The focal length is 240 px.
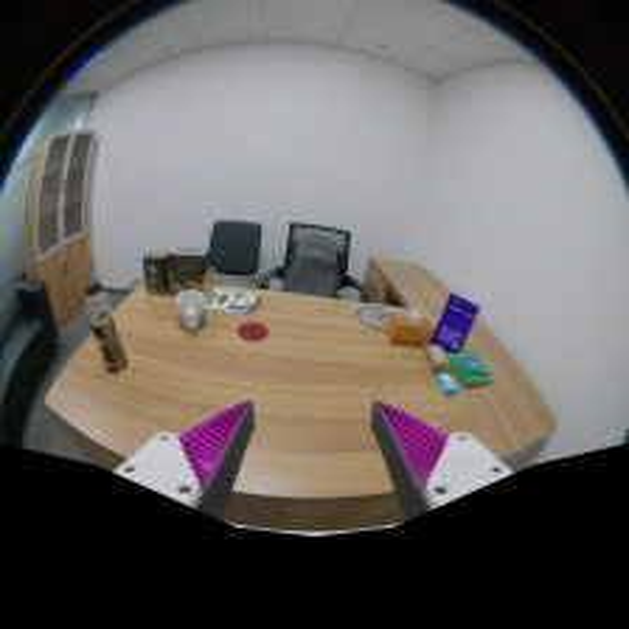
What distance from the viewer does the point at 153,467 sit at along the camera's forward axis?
0.06m

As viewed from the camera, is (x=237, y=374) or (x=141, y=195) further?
(x=141, y=195)

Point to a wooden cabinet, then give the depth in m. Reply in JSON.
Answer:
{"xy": [411, 285], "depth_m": 1.326}

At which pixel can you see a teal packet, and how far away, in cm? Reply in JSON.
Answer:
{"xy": [470, 369], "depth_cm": 66.3}

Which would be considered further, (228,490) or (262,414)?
(262,414)

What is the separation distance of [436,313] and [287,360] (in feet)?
2.57

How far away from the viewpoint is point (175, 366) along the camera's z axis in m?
0.52

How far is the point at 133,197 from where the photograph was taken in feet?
5.09

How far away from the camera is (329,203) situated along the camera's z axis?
5.970 ft

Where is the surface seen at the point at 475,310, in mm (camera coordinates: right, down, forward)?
(543, -10, 705)

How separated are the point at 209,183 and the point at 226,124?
52.9 cm

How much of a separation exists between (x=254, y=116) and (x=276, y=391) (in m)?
1.96

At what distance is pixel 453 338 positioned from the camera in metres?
0.77

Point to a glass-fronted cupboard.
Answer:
(63, 203)

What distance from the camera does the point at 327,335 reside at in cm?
75.7

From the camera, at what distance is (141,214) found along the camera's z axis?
1.65 metres

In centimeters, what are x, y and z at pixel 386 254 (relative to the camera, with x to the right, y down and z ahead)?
(61.6, -52.0, 206.0)

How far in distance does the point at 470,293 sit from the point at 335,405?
1181 millimetres

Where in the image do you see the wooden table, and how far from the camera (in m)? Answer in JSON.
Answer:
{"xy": [282, 380], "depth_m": 0.562}

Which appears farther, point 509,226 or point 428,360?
point 509,226

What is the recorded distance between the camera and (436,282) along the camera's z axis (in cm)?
149.4
